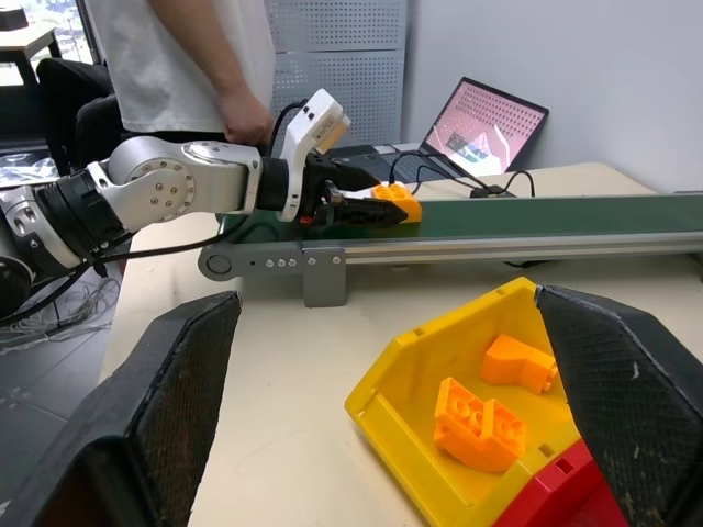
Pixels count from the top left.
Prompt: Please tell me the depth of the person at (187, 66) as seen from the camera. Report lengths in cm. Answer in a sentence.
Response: The estimated depth of the person at (187, 66) from the camera is 79.8 cm.

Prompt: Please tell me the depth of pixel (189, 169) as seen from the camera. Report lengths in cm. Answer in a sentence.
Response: The estimated depth of pixel (189, 169) from the camera is 35.4 cm.

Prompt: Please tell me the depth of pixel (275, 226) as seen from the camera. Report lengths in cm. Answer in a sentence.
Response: The estimated depth of pixel (275, 226) from the camera is 44.9 cm.

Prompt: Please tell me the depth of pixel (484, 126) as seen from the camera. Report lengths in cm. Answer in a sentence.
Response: The estimated depth of pixel (484, 126) from the camera is 105.5 cm.

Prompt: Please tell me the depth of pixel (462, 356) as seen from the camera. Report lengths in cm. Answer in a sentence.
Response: The estimated depth of pixel (462, 356) from the camera is 35.0 cm.

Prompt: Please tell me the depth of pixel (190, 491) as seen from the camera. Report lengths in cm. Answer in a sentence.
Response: The estimated depth of pixel (190, 491) from the camera is 7.2 cm.

